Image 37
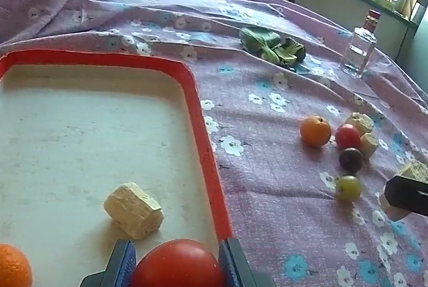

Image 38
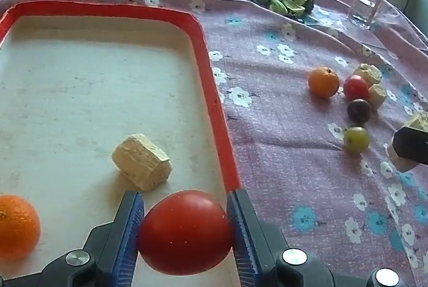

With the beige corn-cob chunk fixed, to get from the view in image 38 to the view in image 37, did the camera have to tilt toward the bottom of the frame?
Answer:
no
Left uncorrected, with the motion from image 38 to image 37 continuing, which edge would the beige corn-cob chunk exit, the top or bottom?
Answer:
bottom
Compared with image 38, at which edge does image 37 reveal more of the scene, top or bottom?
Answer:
top
